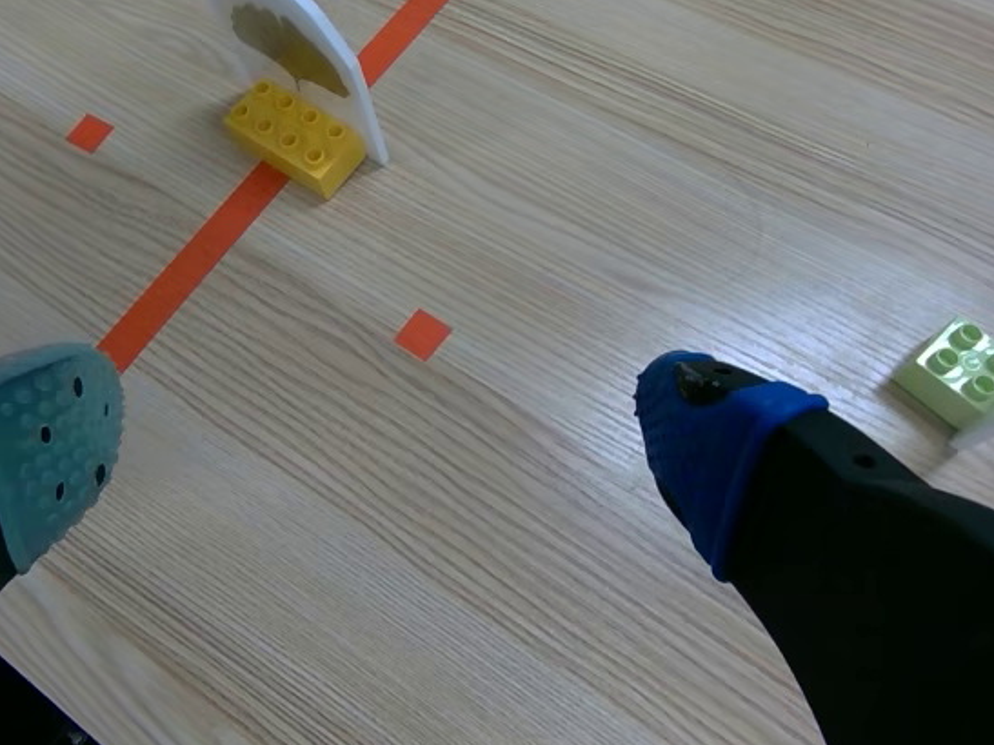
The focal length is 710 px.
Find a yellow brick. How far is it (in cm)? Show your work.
Pixel: (275, 124)
Edges: (240, 101), (351, 171)
Size in the image = sqrt((351 - 240)^2 + (171 - 101)^2) = 131 px
Actual size: about 6.6 cm
Depth = focal length * actual size / size in the image = 710 * 6.6 / 131 = 35.8 cm
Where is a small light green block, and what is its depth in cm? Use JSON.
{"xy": [962, 375], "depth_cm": 29.1}
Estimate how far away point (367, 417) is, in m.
0.318
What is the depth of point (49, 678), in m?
0.281
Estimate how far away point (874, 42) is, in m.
0.388
